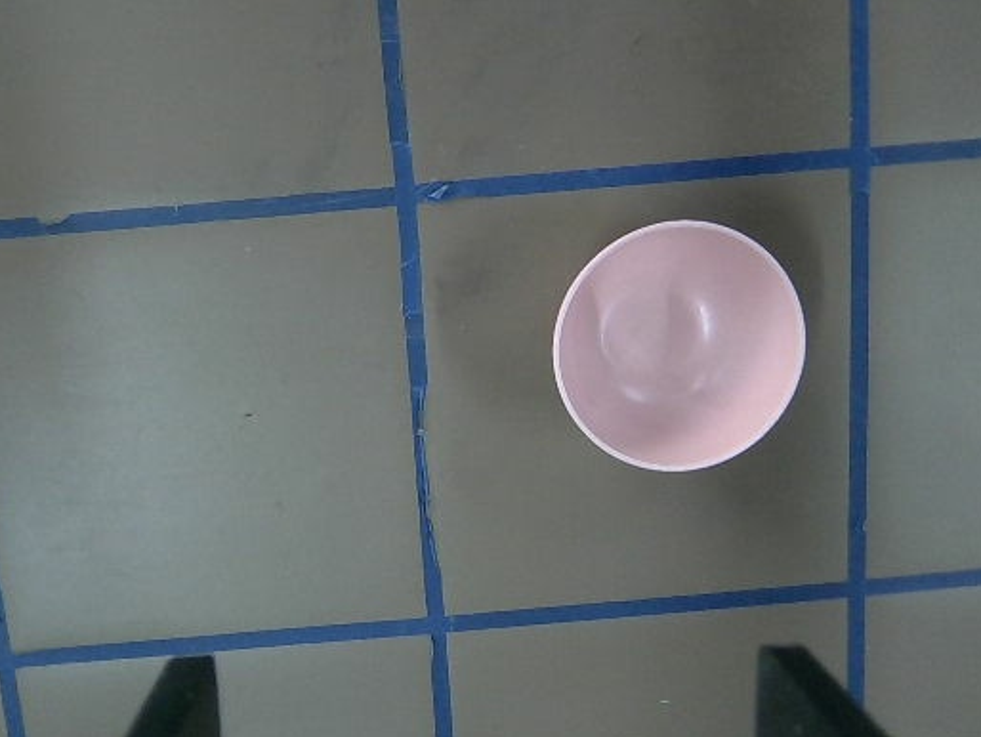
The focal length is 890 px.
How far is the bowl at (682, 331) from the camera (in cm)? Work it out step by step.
True size ≈ 12.0 cm
Opposite edges: (679, 220), (679, 470)
Apparent size = 470 - 220 = 250 px
Depth = focal length · true size / apparent size = 890 · 12.0 / 250 = 42.7 cm
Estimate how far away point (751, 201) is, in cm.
46.2
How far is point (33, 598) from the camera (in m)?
0.490
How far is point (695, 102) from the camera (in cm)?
45.2
